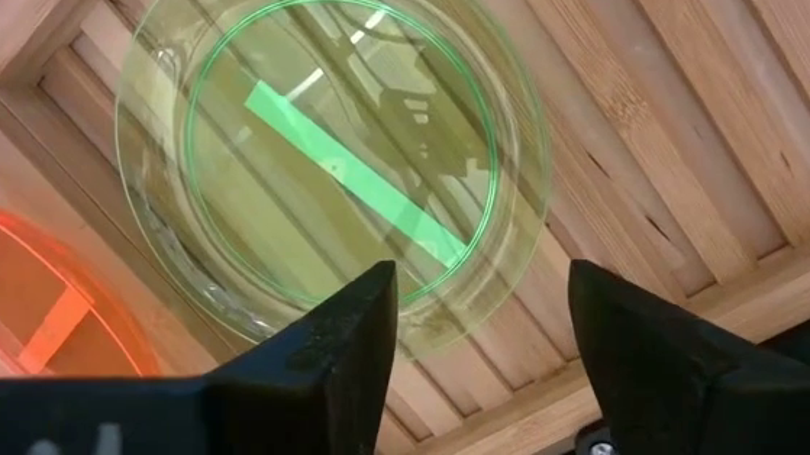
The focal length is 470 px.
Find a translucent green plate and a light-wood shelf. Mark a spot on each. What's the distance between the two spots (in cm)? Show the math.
Translucent green plate: at (332, 164), depth ≈ 16.0 cm
Light-wood shelf: at (680, 122), depth ≈ 14.5 cm
Offset across the image ≈ 11.2 cm
Depth offset = 16.0 - 14.5 = 1.5 cm
Total distance = √(offset across the image² + depth offset²) = √(11.2² + 1.5²) = 11.3 cm
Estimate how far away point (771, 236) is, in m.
0.155
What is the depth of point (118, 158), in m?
0.170
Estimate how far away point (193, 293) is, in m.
0.179
